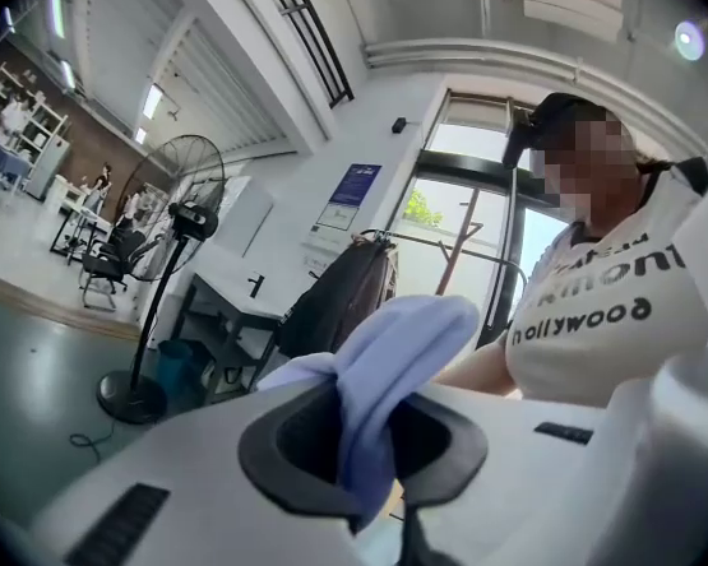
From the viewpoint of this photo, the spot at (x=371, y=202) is 134.6 cm away.
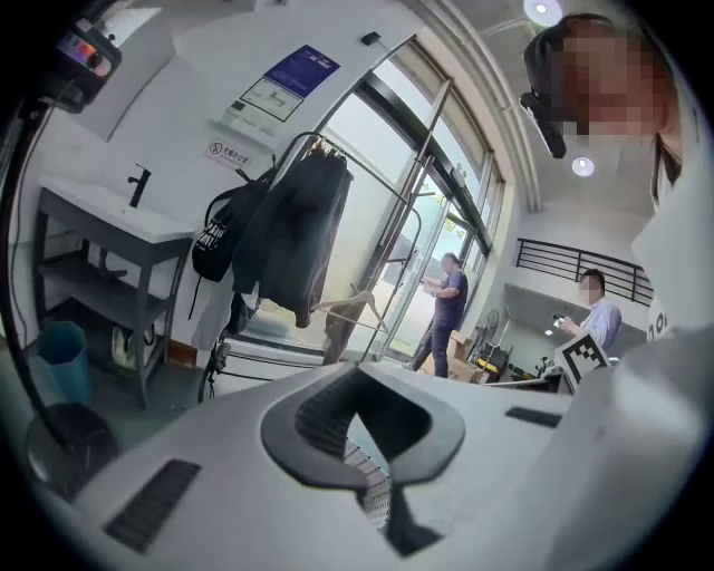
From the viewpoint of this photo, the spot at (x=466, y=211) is 211.2 cm away.
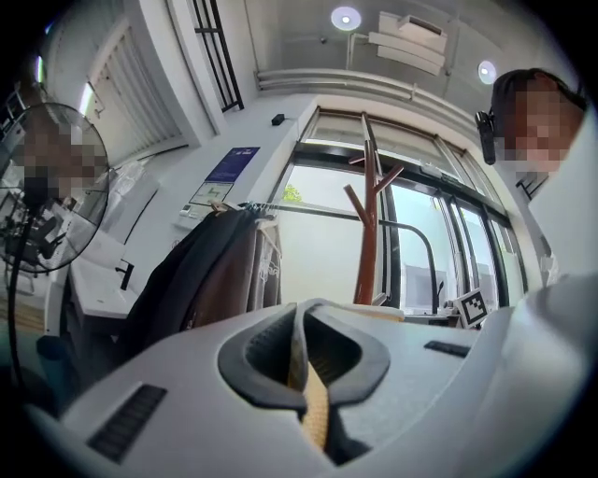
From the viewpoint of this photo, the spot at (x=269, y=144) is 108.0 cm away.
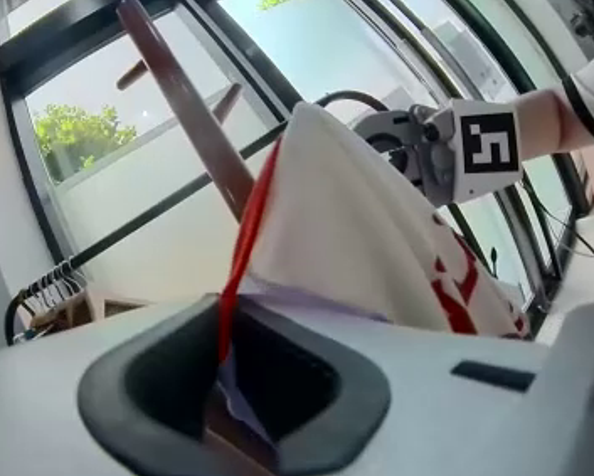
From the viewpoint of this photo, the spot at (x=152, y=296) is 81.3 cm away.
